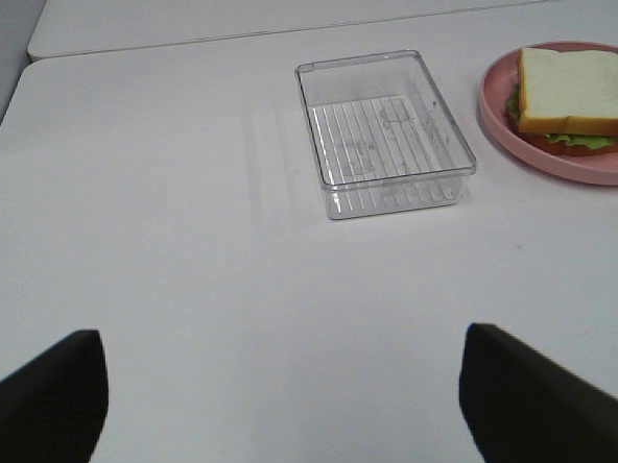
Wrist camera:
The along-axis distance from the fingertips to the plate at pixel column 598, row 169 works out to 340 mm.
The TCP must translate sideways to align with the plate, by 283 mm right.
